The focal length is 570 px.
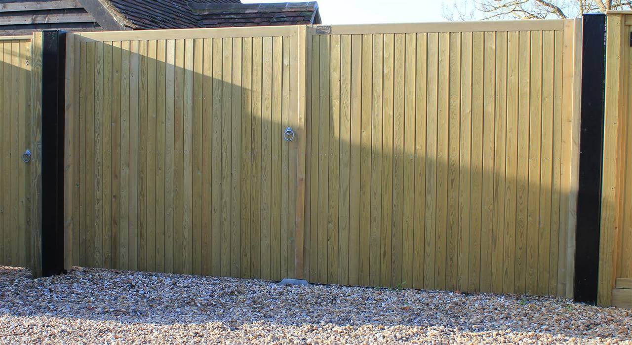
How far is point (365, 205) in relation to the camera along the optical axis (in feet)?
13.5

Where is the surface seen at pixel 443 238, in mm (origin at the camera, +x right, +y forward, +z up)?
(907, 4051, -468)

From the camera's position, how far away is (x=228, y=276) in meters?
4.37

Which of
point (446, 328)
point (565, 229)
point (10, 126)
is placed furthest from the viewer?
point (10, 126)

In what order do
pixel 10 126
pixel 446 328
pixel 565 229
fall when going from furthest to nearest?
1. pixel 10 126
2. pixel 565 229
3. pixel 446 328

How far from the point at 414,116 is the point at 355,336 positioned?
5.41 feet

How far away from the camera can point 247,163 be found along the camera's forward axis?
427cm

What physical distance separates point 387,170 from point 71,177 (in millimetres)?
2483

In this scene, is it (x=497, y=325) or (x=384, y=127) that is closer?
(x=497, y=325)

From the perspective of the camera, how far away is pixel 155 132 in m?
4.40

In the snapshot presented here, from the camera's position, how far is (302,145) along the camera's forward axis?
13.6 feet

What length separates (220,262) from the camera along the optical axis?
4.37 m

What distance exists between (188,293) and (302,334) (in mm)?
1135

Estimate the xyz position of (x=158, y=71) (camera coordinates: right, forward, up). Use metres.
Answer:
(-1.21, 4.36, 0.77)

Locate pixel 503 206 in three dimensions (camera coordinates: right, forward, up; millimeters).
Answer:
(1309, 3967, -238)

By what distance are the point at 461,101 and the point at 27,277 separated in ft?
11.7

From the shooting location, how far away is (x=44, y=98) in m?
4.37

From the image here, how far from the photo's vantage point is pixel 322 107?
4137 millimetres

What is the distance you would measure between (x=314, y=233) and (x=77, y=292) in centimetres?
173

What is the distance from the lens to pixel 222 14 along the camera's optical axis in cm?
852

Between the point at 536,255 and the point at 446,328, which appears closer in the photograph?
the point at 446,328

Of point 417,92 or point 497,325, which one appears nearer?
point 497,325

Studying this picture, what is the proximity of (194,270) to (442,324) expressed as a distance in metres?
2.01
